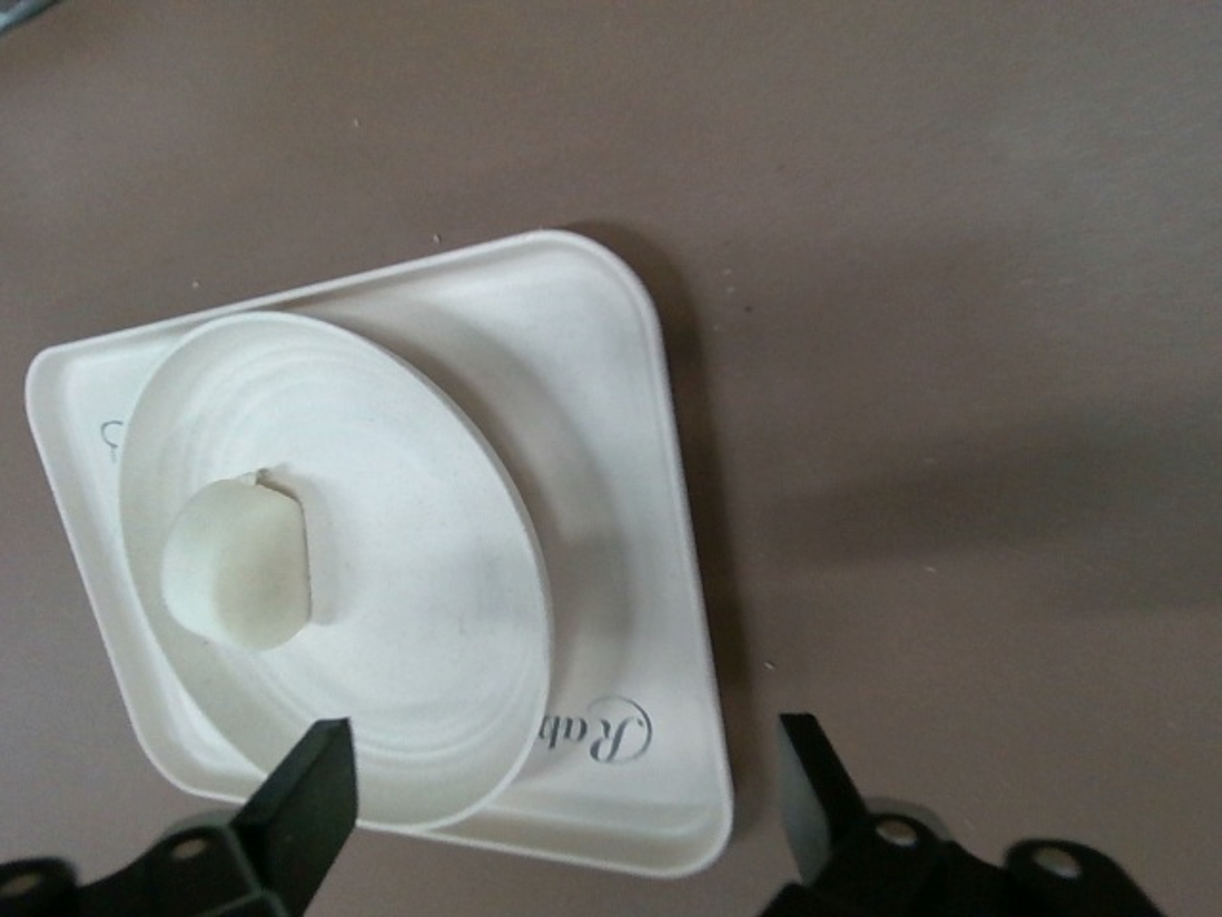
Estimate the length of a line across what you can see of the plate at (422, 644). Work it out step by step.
Real size: about 20.1 cm
Edges: (184, 336), (490, 796)
Apparent size = sqrt((490 - 184)^2 + (796 - 336)^2) = 552 px
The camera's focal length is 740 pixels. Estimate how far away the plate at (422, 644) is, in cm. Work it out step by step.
Distance from the camera = focal length * real size / apparent size = 740 * 20.1 / 552 = 26.9 cm
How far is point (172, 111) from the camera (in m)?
0.275
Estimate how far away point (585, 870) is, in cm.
29.2
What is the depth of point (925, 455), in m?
0.203
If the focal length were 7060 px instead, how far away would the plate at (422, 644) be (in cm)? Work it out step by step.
Distance from the camera = focal length * real size / apparent size = 7060 * 20.1 / 552 = 257.1 cm
